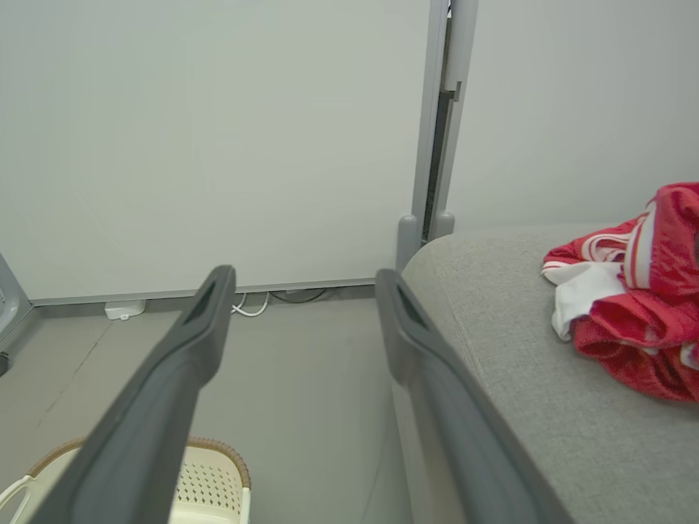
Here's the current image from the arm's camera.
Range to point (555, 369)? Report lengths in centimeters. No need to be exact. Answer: 30
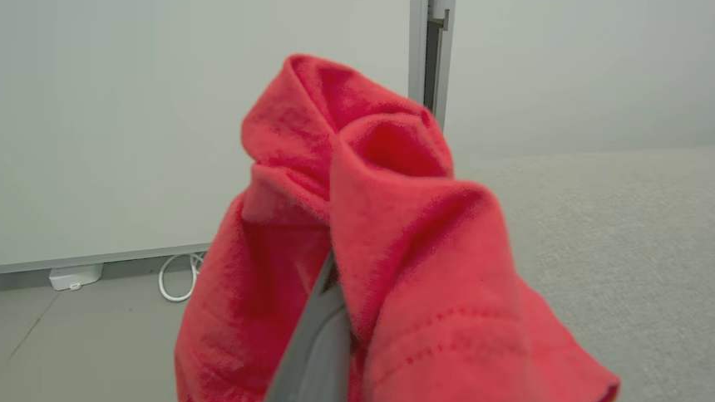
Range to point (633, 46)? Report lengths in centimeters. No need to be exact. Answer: 73
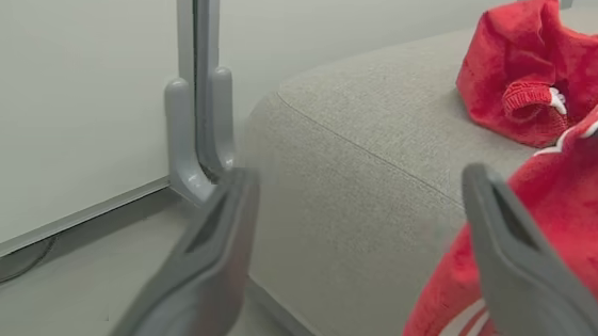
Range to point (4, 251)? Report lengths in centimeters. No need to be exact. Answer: 74
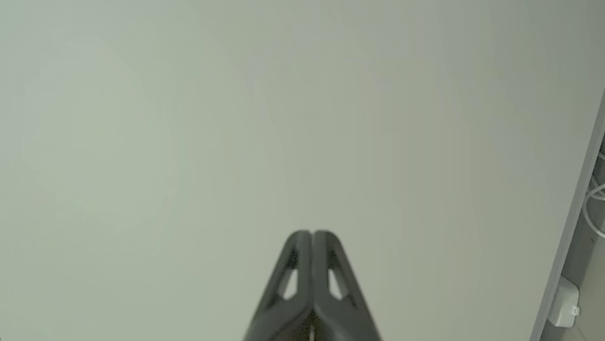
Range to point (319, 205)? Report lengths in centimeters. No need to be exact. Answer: 77
